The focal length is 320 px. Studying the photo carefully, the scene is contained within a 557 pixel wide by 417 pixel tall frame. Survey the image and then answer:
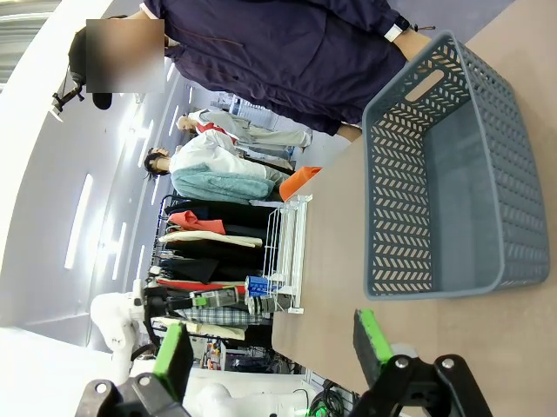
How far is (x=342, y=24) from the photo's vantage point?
61.5cm

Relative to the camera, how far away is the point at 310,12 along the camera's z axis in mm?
601

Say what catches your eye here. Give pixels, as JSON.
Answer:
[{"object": "blue-grey mesh basket", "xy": [395, 199]}]

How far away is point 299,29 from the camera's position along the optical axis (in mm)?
625

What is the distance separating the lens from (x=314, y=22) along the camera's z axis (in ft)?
2.010

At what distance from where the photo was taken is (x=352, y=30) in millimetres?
621

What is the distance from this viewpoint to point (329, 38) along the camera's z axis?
62.8 cm

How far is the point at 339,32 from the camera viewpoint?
621mm
